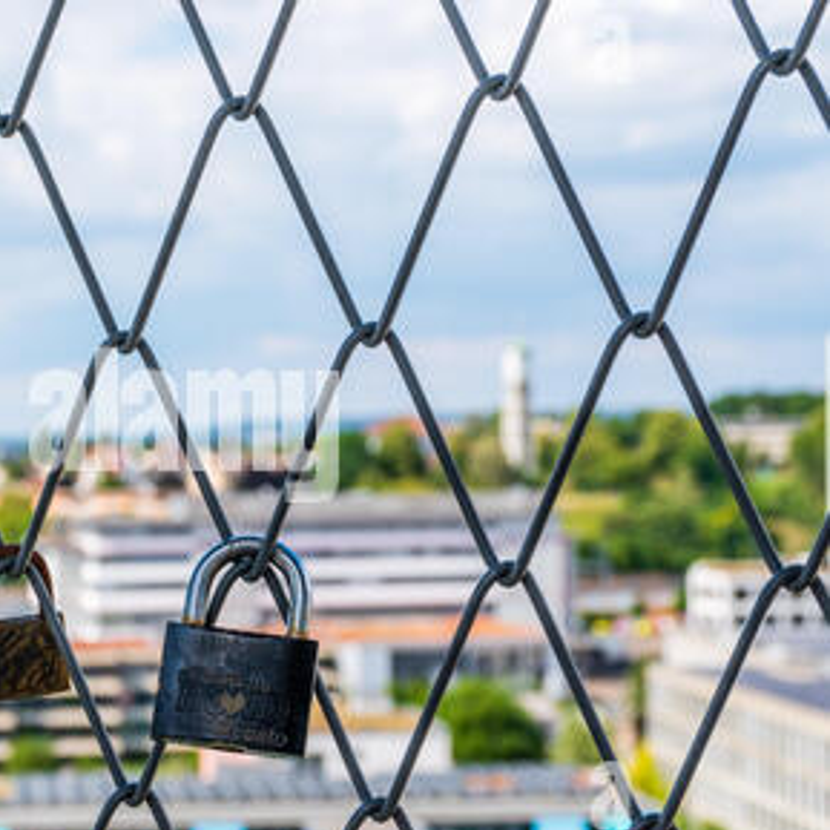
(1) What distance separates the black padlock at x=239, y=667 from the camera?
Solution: 83.0 centimetres
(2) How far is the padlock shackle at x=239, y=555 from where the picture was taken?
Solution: 83.7 centimetres
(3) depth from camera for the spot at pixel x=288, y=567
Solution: 83.4 centimetres
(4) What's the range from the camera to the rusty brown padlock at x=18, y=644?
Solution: 86.0 centimetres
